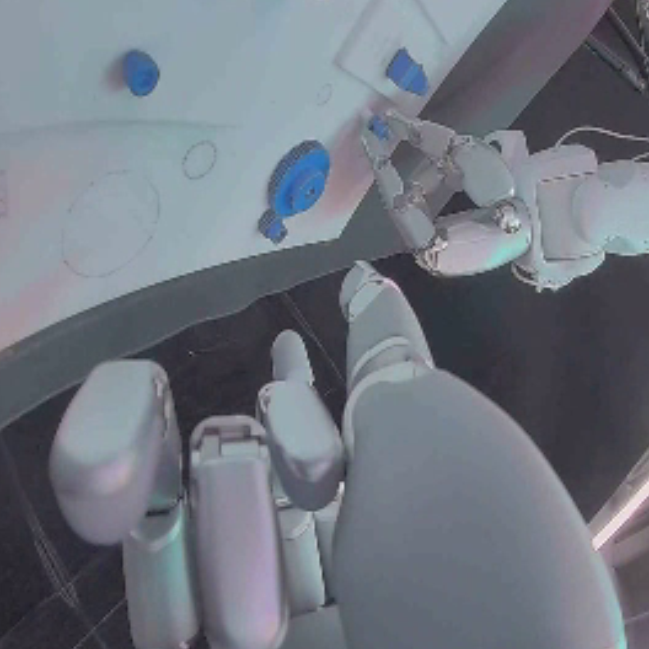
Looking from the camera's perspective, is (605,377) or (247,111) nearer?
(247,111)

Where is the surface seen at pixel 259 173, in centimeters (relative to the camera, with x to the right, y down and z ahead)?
(-5.3, -9.6, 25.7)

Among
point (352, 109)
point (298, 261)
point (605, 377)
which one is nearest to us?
point (352, 109)

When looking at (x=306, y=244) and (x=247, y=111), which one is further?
(x=306, y=244)

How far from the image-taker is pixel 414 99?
32.1 centimetres

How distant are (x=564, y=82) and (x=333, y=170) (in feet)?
2.046

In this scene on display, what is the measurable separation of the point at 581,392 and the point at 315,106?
37.08 inches

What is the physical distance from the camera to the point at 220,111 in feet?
0.623

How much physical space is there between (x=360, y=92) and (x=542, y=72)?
496 millimetres

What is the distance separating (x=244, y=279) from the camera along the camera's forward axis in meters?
0.361

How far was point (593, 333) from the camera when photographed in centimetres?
72.4

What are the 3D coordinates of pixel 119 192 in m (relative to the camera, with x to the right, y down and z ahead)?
(-0.120, -0.065, 0.175)

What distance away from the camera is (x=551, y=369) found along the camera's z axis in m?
0.789

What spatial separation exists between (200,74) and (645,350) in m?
1.097

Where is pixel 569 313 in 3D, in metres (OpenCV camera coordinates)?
(0.662, -0.051, 0.753)

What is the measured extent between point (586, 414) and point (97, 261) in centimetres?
109.5

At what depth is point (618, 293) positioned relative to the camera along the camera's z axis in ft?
2.234

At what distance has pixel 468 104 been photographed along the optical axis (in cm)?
41.8

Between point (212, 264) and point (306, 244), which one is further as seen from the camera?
point (306, 244)

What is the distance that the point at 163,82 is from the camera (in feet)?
0.492

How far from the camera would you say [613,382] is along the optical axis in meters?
0.711

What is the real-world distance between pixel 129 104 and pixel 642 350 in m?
1.125

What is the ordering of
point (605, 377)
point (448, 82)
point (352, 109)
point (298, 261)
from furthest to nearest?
point (605, 377) > point (298, 261) > point (448, 82) > point (352, 109)
